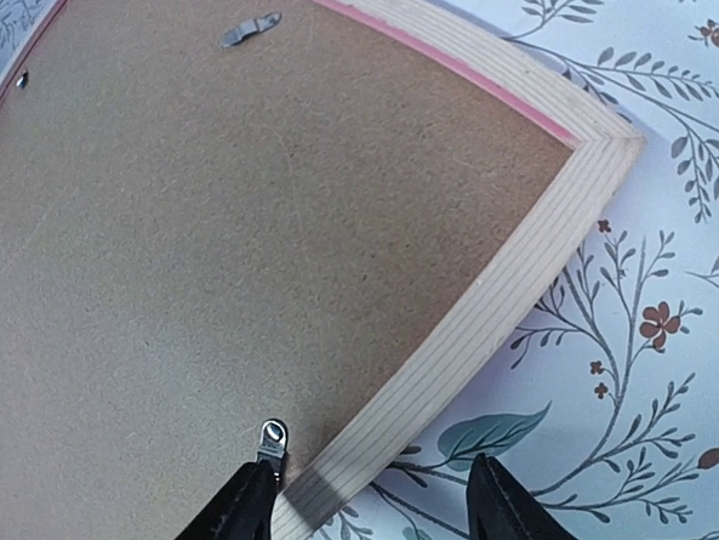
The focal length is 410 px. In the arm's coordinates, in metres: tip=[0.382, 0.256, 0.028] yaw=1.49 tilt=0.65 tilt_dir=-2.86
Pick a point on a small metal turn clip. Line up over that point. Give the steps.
Small metal turn clip: pixel (257, 26)
Going straight down, the gripper lands at: (379, 467)
Error right in the image ≈ -0.043 m
Error up in the image ≈ 0.152 m
Image right, in the arm's axes = (cos(yaw), sin(yaw)) = (cos(1.49), sin(1.49)) = (0.081, 0.997)
Image up, in the arm's axes = (-sin(yaw), cos(yaw)) = (-0.997, 0.081)
Move = error right × image right + error up × image up = -0.043 × (0.081, 0.997) + 0.152 × (-0.997, 0.081) = (-0.155, -0.031) m
New position = tip + move = (0.382, 0.256) + (-0.155, -0.031) = (0.227, 0.225) m
Length of the move = √((-0.155)² + (-0.031)²) = 0.158 m
Lined up to begin with (within 0.02 m)? 0.158 ≥ 0.02, so no
